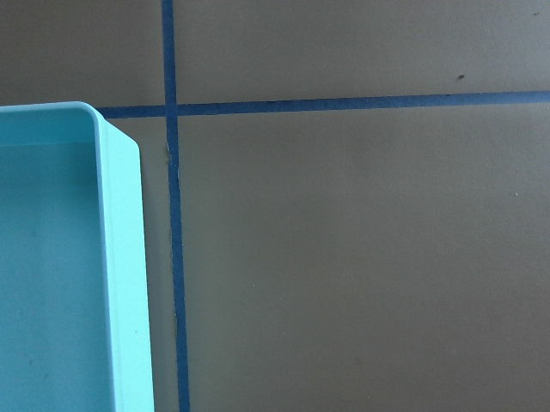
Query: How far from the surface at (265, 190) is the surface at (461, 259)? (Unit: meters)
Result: 0.192 m
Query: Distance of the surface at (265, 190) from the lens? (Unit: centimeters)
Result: 36.3 cm
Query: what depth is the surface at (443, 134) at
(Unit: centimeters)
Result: 36.3 cm
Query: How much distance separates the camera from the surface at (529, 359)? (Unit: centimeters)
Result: 37.0 cm
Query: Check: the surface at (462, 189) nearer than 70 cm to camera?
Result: yes
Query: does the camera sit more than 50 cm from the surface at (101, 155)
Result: no
